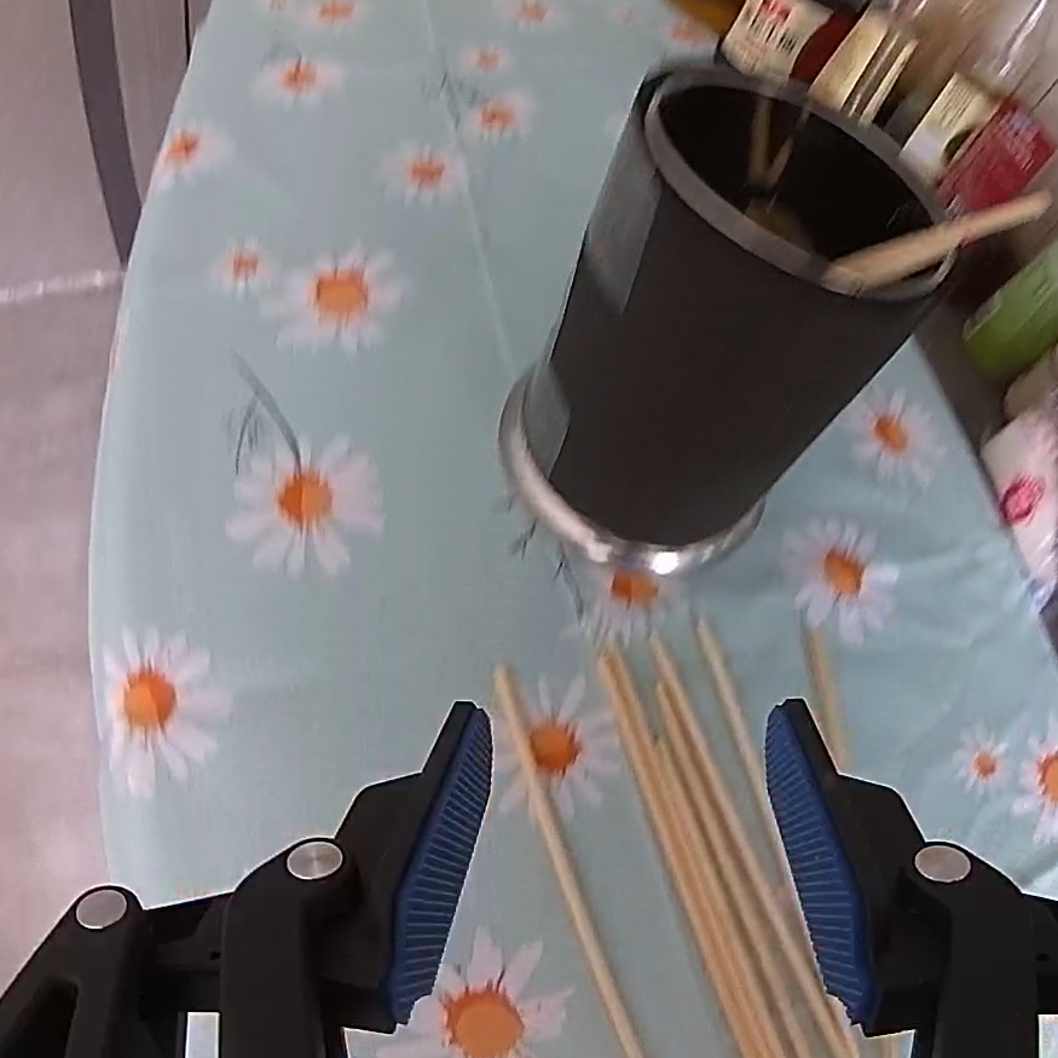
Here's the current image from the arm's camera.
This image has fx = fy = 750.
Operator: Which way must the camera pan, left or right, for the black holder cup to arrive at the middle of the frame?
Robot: right
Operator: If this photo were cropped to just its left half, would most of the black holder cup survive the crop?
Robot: no
